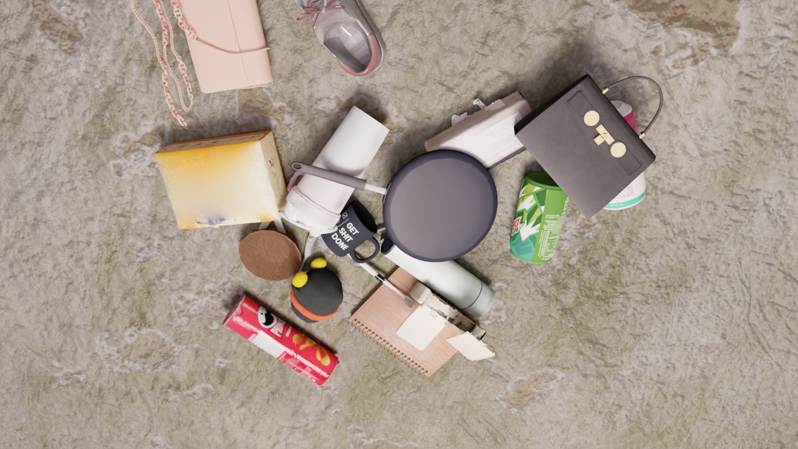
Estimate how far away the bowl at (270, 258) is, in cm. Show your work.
Edges: (239, 254), (301, 255)
True span across the view ≈ 11.6 cm
Span in the image = √((301 − 239)² + (255 − 254)²) = 62 px
Focal length ≈ 570 px
Depth = focal length × true span / span in the image = 570 × 11.6 / 62 = 106.6 cm
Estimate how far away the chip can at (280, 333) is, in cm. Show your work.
Edges: (232, 307), (333, 371)
True span across the view ≈ 23.5 cm
Span in the image = √((333 − 232)² + (371 − 307)²) = 120 px
Depth = focal length × true span / span in the image = 570 × 23.5 / 120 = 111.6 cm
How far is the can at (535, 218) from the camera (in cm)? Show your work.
Edges: (548, 174), (529, 263)
True span across the view ≈ 15.8 cm
Span in the image = √((548 − 529)² + (263 − 174)²) = 91 px
Depth = focal length × true span / span in the image = 570 × 15.8 / 91 = 99.0 cm
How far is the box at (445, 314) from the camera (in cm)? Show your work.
Edges: (409, 293), (494, 356)
True span across the view ≈ 18.4 cm
Span in the image = √((494 − 409)² + (356 − 293)²) = 106 px
Depth = focal length × true span / span in the image = 570 × 18.4 / 106 = 98.9 cm
